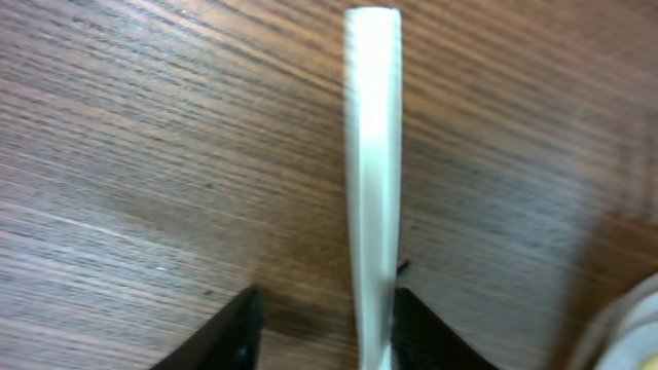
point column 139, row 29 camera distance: 80 millimetres
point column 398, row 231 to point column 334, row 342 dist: 41 millimetres
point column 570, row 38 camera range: 86 millimetres
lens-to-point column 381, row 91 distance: 85 millimetres
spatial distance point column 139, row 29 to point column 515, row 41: 94 millimetres
